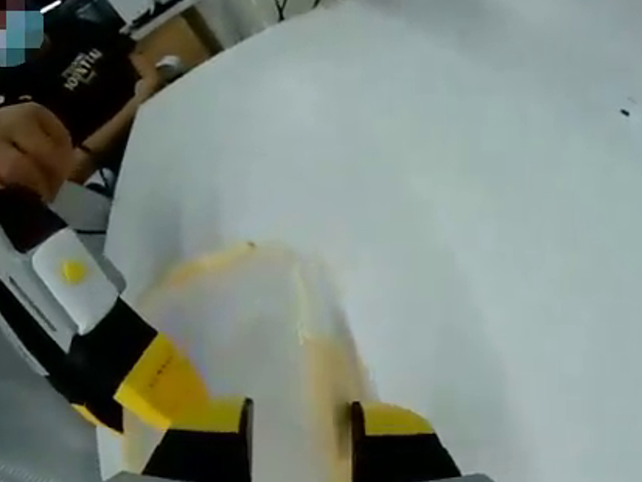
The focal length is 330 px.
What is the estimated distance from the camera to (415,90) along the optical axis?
294 mm

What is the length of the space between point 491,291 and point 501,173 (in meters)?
0.094

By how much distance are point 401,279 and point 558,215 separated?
12.5cm

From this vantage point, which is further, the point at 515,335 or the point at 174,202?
the point at 174,202

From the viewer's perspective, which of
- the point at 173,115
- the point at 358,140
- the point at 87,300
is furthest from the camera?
the point at 173,115

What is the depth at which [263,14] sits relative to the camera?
176.1 cm

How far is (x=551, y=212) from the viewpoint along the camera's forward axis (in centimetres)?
19.0

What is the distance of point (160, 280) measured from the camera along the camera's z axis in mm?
278

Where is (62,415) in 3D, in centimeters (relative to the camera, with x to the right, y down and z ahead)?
(-25.8, 17.4, 22.1)

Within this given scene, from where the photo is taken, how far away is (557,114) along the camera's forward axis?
0.227 meters

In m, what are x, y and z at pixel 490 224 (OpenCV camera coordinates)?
(0.115, -0.012, 0.202)

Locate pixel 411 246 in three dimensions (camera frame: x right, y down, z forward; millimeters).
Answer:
(60, 3, 214)

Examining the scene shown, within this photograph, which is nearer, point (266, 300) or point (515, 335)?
point (515, 335)

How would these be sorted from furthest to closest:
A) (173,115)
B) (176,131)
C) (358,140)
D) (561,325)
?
(173,115)
(176,131)
(358,140)
(561,325)

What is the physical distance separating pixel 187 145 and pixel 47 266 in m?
0.349

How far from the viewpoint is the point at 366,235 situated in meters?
0.230

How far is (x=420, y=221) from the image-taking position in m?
0.221

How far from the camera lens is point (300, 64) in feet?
1.295

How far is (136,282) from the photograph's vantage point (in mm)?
291

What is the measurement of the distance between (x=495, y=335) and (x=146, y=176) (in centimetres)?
42.1

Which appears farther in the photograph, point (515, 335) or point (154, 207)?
point (154, 207)

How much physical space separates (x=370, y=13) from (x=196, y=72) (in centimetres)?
32.9

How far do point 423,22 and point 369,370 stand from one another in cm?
43.8
